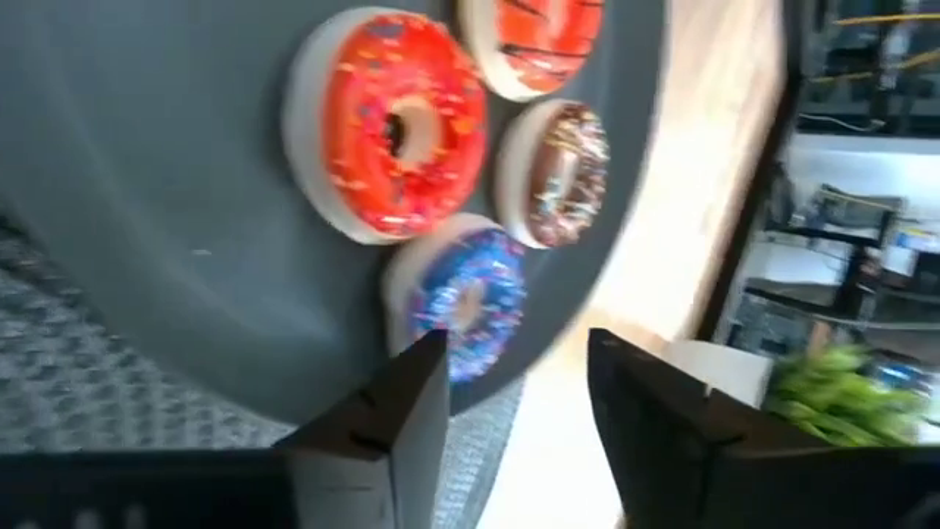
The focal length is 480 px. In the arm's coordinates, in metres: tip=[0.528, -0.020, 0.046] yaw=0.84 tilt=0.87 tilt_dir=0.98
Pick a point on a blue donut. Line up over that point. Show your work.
Blue donut: at (478, 263)
Where the gripper would land: (448, 323)
Offset right in the image: about 0.009 m
Offset up in the image: about 0.014 m
Image right, in the arm's axes = (cos(yaw), sin(yaw)) = (cos(0.84), sin(0.84)) = (0.667, 0.745)
Image up, in the arm's axes = (-sin(yaw), cos(yaw)) = (-0.745, 0.667)
Move = offset right * image right + offset up * image up = 0.009 * (0.667, 0.745) + 0.014 * (-0.745, 0.667) = (-0.004, 0.016) m
Target = tip + move = (0.528, -0.020) + (-0.004, 0.016) = (0.524, -0.004) m
Length of the move = sqrt((-0.004)^2 + 0.016^2) = 0.016 m
Lined up before the move (within 0.02 m)? 0.016 < 0.02, so yes
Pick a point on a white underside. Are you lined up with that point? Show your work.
White underside: at (406, 271)
Where the gripper would land: (448, 323)
Offset right in the image: about -0.006 m
Offset up in the image: about 0.013 m
Image right, in the arm's axes = (cos(yaw), sin(yaw)) = (cos(0.84), sin(0.84)) = (0.667, 0.745)
Image up, in the arm's axes = (-sin(yaw), cos(yaw)) = (-0.745, 0.667)
Move = offset right * image right + offset up * image up = -0.006 * (0.667, 0.745) + 0.013 * (-0.745, 0.667) = (-0.014, 0.004) m
Target = tip + move = (0.528, -0.020) + (-0.014, 0.004) = (0.514, -0.016) m
Length of the move = sqrt((-0.014)^2 + 0.004^2) = 0.015 m
Lined up (within 0.02 m)? 0.015 < 0.02, so yes
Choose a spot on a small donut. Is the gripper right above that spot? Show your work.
Small donut: at (384, 119)
Where the gripper would land: (448, 323)
Offset right in the image: about -0.021 m
Offset up in the image: about 0.049 m
Image right, in the arm's axes = (cos(yaw), sin(yaw)) = (cos(0.84), sin(0.84)) = (0.667, 0.745)
Image up, in the arm's axes = (-sin(yaw), cos(yaw)) = (-0.745, 0.667)
Move = offset right * image right + offset up * image up = -0.021 * (0.667, 0.745) + 0.049 * (-0.745, 0.667) = (-0.051, 0.017) m
Target = tip + move = (0.528, -0.020) + (-0.051, 0.017) = (0.477, -0.003) m
Length of the move = sqrt((-0.051)^2 + 0.017^2) = 0.054 m
Lined up (within 0.02 m)? 0.054 >= 0.02, so no
